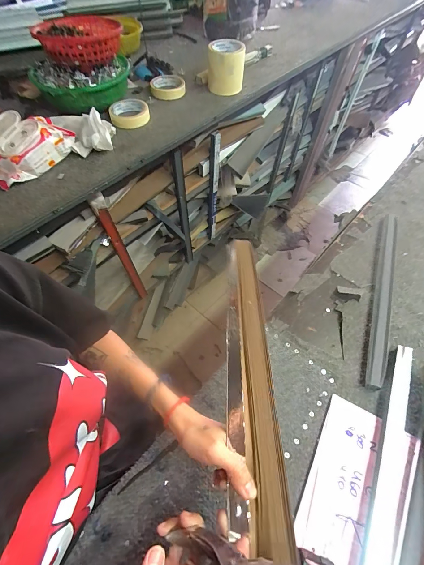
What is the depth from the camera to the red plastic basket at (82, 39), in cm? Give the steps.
Edges: (30, 33), (121, 38)
Actual span across the view ≈ 19.8 cm
Apparent span = √((121 - 30)² + (38 - 33)²) = 91 px
Focal length ≈ 270 px
Depth = focal length × actual span / apparent span = 270 × 19.8 / 91 = 58.7 cm
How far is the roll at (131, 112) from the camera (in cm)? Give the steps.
Edges: (108, 114), (150, 114)
Actual span across the view ≈ 9.8 cm
Apparent span = 150 - 108 = 42 px
Depth = focal length × actual span / apparent span = 270 × 9.8 / 42 = 63.0 cm
